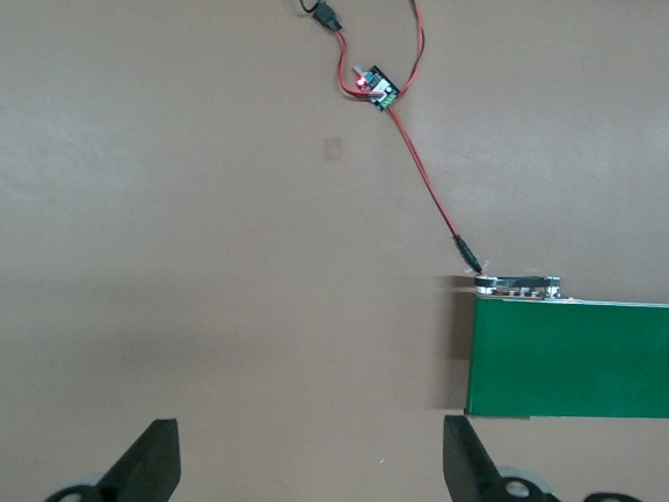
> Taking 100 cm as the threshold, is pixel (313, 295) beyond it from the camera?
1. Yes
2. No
2.
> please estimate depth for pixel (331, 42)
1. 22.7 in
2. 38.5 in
1.
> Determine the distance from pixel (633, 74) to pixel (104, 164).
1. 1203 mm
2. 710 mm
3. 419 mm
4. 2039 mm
2.
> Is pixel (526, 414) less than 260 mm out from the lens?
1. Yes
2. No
2.
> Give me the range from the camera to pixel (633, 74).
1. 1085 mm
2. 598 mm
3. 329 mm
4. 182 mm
2.
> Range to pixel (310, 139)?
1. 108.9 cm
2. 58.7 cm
2.
